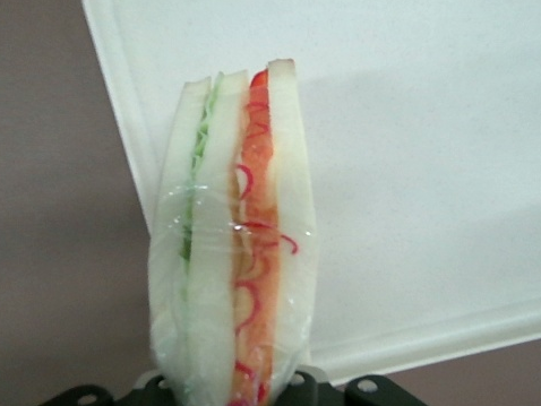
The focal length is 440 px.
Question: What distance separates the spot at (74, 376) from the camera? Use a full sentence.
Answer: From the viewpoint of this photo, the spot at (74, 376) is 281 millimetres away.

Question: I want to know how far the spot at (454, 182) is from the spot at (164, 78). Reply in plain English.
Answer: Straight-line distance, the spot at (454, 182) to the spot at (164, 78): 175 millimetres.

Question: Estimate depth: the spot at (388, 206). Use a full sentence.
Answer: The distance between the lens and the spot at (388, 206) is 253 millimetres.

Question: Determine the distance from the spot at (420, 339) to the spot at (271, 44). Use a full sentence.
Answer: The spot at (420, 339) and the spot at (271, 44) are 197 millimetres apart.

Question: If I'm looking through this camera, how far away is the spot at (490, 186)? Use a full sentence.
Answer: Looking through the camera, the spot at (490, 186) is about 249 millimetres away.

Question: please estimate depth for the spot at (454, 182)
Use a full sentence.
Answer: Along the camera's viewing axis, the spot at (454, 182) is 249 millimetres out.

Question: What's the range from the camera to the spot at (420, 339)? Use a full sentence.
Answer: The spot at (420, 339) is at a depth of 267 millimetres.

